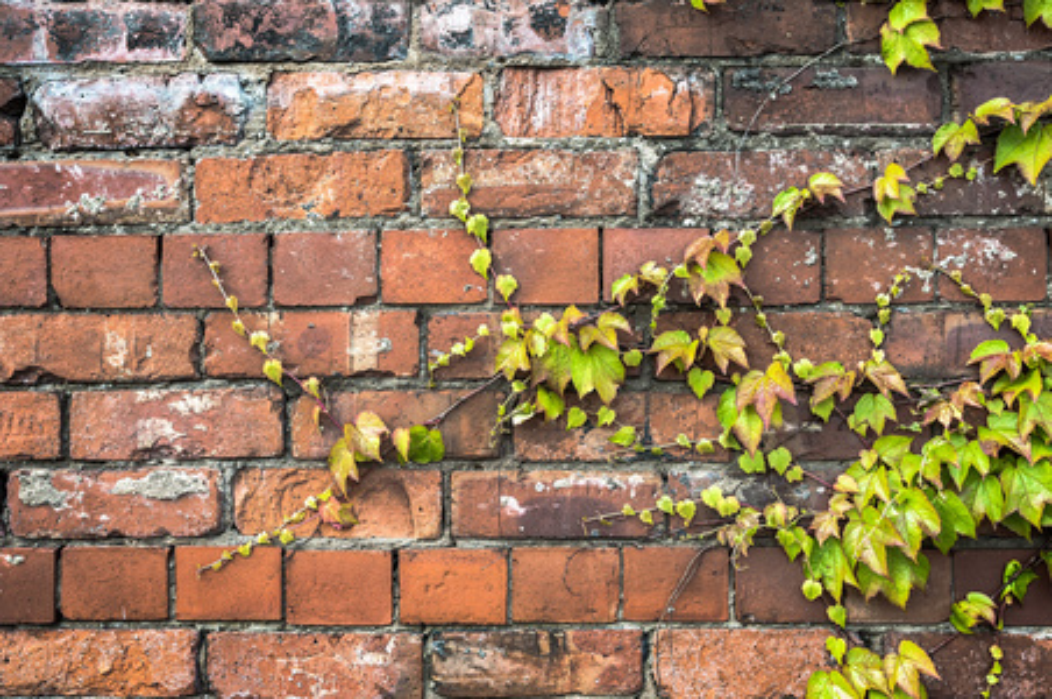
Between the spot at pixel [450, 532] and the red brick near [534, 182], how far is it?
36.7 centimetres
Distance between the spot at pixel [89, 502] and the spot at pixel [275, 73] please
47.8 centimetres
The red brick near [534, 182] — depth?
91.6 centimetres
